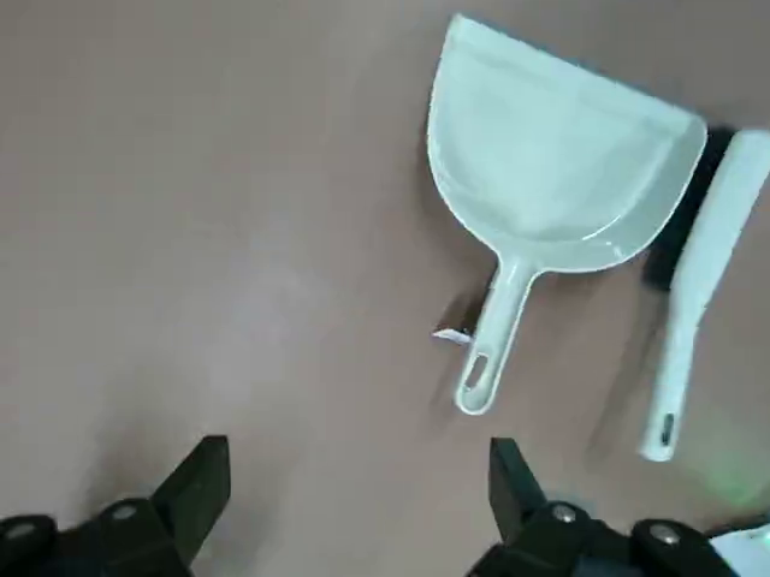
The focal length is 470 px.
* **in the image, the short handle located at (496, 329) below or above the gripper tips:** above
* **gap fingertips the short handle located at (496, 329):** 25.1 cm
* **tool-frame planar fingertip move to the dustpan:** right by 15.8 cm; up by 13.2 cm
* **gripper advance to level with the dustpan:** 27.4 cm
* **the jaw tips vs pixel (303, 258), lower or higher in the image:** lower
